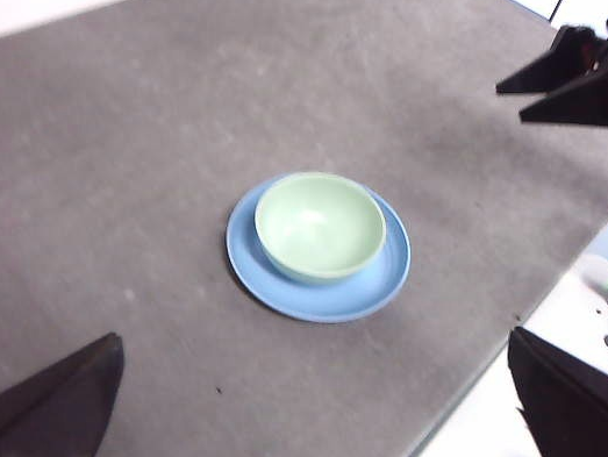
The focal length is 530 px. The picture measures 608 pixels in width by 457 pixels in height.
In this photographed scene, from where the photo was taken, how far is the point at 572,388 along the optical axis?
94 millimetres

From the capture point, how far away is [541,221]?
65.3 cm

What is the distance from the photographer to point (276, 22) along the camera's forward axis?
2.840ft

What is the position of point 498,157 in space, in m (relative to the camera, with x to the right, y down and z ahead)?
(0.267, -0.098, 0.719)

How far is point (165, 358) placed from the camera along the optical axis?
490mm

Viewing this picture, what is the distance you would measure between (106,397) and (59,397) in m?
0.02

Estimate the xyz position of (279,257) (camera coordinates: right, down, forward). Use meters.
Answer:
(-0.024, 0.028, 0.515)

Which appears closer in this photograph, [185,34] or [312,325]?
[312,325]

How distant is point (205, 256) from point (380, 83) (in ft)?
1.33

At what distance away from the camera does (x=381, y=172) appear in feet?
2.22

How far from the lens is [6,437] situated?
0.09 meters

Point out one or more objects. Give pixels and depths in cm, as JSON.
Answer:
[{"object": "bowl", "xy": [320, 226], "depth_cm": 59.3}, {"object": "plate", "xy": [338, 298], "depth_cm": 53.9}]

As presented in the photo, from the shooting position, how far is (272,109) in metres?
0.73

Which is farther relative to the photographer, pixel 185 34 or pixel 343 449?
pixel 185 34

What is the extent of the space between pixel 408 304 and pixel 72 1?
674 millimetres

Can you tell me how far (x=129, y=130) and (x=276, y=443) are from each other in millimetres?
422

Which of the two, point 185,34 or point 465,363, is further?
point 185,34

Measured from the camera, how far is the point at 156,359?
0.49m
